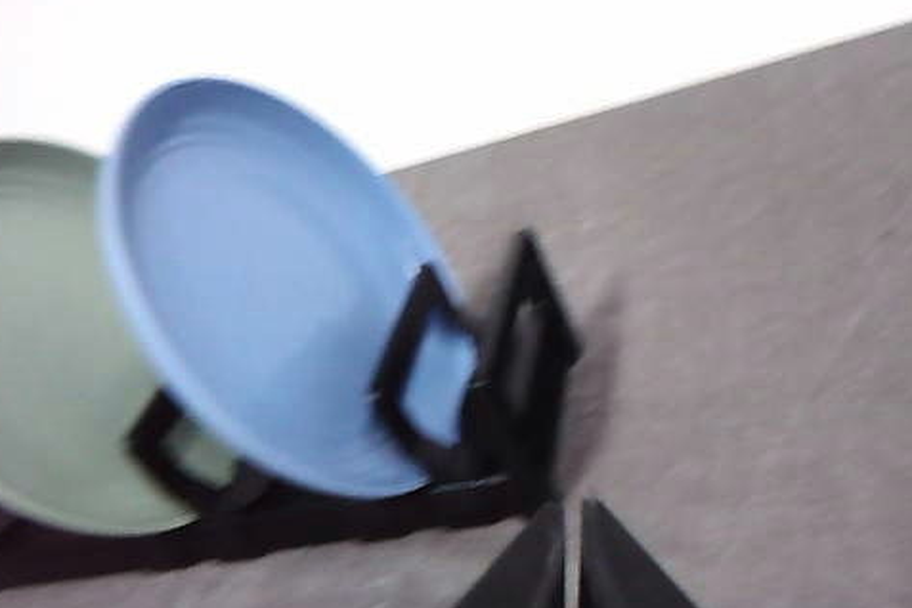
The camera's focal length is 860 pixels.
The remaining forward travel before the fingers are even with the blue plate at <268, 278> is 10.3 inches.
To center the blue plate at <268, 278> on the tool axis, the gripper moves 5.3 inches to the left and 1.9 inches down.
